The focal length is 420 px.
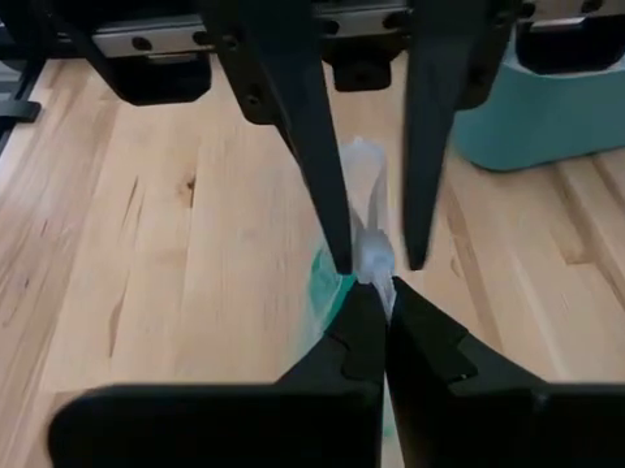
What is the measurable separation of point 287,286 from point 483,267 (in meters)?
0.158

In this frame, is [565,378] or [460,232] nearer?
[565,378]

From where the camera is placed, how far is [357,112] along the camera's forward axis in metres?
0.443

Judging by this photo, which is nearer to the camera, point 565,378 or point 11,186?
point 565,378

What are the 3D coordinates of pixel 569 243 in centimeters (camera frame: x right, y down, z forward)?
(21.9, 0.8, 34.2)

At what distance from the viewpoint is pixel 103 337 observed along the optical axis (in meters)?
0.307

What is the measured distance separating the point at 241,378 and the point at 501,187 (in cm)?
28.0

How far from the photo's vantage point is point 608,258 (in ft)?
1.092

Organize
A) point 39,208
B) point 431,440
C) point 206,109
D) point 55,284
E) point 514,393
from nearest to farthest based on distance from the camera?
1. point 514,393
2. point 431,440
3. point 55,284
4. point 39,208
5. point 206,109

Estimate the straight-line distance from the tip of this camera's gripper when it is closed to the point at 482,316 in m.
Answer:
0.231

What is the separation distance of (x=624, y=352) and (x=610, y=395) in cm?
33.3

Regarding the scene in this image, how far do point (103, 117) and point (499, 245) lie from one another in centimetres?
40.6

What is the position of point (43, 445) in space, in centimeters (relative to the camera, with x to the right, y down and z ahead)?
(-16.4, 13.0, 26.8)

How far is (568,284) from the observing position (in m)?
0.321

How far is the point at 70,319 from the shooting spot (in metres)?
0.316

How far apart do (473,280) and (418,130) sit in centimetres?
27.0

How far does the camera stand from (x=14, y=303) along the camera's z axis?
325 millimetres

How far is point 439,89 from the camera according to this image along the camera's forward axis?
8.5 centimetres

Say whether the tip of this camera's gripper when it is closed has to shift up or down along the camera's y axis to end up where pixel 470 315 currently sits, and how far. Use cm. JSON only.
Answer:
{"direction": "down", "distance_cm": 4.3}

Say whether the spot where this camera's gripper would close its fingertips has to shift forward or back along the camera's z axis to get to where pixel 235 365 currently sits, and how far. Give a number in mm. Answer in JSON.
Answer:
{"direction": "forward", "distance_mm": 184}

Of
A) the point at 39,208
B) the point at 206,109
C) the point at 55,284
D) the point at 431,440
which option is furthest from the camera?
the point at 206,109

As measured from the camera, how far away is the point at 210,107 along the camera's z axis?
45.2 cm

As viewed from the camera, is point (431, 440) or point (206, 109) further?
point (206, 109)

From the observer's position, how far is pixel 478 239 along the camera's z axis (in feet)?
1.140

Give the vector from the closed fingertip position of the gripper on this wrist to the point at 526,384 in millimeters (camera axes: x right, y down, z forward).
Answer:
(11, 2, -53)

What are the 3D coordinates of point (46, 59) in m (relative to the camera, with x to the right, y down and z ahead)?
(-0.307, -0.203, 0.504)

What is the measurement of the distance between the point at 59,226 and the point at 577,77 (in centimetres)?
42.0
